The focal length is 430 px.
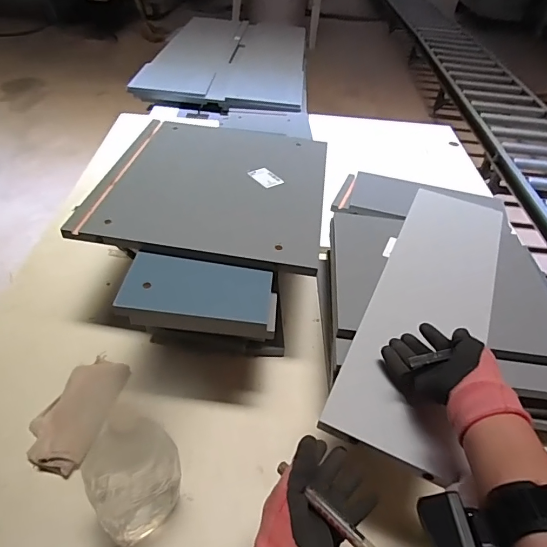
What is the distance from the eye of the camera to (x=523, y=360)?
2.064 ft

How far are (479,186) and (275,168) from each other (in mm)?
688

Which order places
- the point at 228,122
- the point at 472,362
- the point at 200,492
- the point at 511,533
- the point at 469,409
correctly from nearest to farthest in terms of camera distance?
the point at 511,533
the point at 469,409
the point at 472,362
the point at 200,492
the point at 228,122

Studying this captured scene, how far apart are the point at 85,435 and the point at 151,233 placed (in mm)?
296

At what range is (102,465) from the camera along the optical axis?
408 millimetres

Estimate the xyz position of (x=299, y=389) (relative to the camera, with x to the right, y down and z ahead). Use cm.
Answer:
(3.9, 18.1, 66.4)

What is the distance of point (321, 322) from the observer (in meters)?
0.769

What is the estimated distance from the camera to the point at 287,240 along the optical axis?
2.130ft

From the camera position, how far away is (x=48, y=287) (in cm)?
78.8

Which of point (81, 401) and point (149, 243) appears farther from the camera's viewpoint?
point (149, 243)

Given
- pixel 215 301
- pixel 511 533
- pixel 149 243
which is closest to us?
pixel 511 533

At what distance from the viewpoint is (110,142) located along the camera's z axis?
1.193 m

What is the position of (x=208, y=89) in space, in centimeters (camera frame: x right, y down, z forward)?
(-35.9, -99.8, 235.0)

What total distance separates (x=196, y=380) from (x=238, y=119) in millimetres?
856

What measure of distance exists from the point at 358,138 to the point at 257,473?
1125 millimetres

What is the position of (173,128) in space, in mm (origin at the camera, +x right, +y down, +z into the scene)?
(-212, -306, 906)

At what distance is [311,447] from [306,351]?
0.989ft

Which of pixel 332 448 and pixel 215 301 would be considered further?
pixel 215 301

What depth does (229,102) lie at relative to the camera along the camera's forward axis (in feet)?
7.327

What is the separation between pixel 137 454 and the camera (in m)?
0.423

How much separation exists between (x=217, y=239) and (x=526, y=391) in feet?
1.637

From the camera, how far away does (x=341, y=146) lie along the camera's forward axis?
4.449ft

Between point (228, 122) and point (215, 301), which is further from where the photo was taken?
point (228, 122)
